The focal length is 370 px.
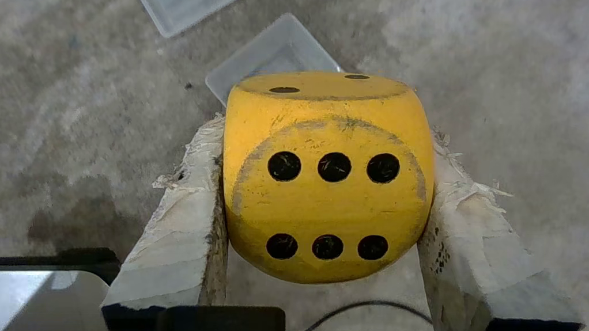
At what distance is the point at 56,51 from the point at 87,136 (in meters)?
0.18

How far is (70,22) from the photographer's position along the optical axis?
2.260ft

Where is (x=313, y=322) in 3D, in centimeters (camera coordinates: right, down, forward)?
(2.9, 25.0, 59.9)

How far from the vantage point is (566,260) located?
0.61m

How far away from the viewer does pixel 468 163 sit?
2.058 ft

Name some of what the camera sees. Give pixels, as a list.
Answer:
- yellow die (327, 173)

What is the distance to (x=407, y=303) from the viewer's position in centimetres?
60.1

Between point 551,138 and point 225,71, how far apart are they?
1.860 feet

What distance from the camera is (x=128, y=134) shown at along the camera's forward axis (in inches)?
25.68

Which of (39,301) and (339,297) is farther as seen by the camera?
(339,297)

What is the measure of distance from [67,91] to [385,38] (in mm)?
588

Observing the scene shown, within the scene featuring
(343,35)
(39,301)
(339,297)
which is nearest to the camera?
(39,301)

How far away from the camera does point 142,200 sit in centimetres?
63.5

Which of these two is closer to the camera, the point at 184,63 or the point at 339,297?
the point at 339,297

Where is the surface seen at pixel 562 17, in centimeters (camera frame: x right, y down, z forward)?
(48.3, -26.7, 66.5)

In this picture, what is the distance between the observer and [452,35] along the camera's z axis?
0.66 metres

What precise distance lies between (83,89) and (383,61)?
547 millimetres

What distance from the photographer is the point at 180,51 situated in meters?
0.67
